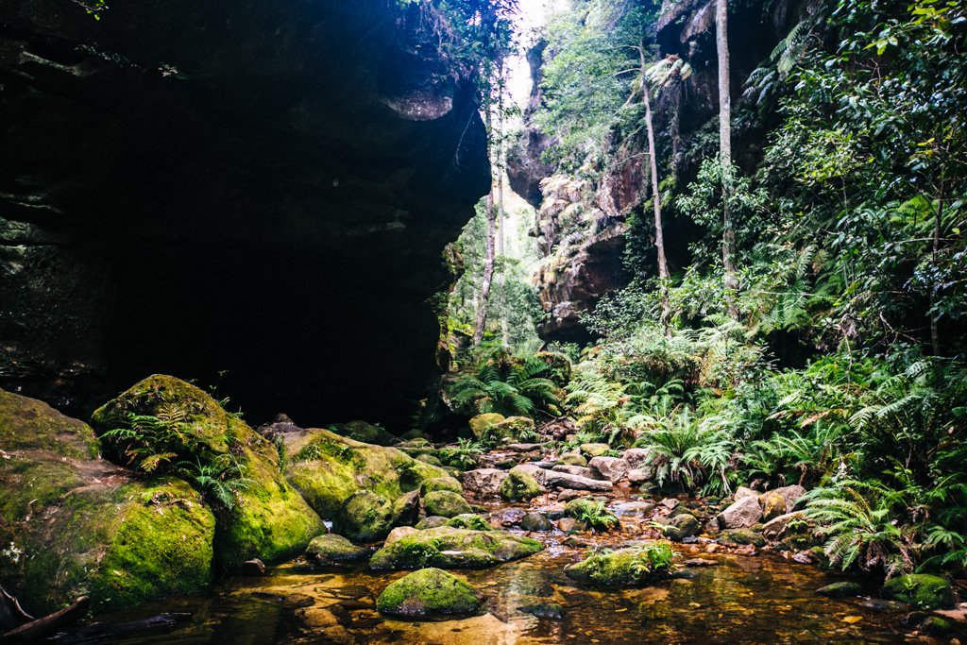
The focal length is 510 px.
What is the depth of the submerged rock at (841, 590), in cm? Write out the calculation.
Opposite edges: (815, 590), (861, 588)
Physical span ≈ 33.0 cm
Span in the image = √((861 - 815)² + (590 - 588)²) = 46 px
Depth = focal length × physical span / span in the image = 510 × 33.0 / 46 = 365.9 cm
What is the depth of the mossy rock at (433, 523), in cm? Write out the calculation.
Opposite edges: (415, 525), (448, 520)
Physical span ≈ 34.4 cm
Span in the image = √((448 - 415)² + (525 - 520)²) = 33 px
Depth = focal length × physical span / span in the image = 510 × 34.4 / 33 = 531.6 cm
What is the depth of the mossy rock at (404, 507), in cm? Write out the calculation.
Opposite edges: (407, 492), (407, 525)
Physical span ≈ 35.2 cm
Span in the image = 525 - 492 = 33 px
Depth = focal length × physical span / span in the image = 510 × 35.2 / 33 = 544.0 cm
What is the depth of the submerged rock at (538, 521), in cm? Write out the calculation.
Opposite edges: (519, 524), (552, 524)
Physical span ≈ 36.5 cm
Span in the image = 552 - 519 = 33 px
Depth = focal length × physical span / span in the image = 510 × 36.5 / 33 = 564.1 cm
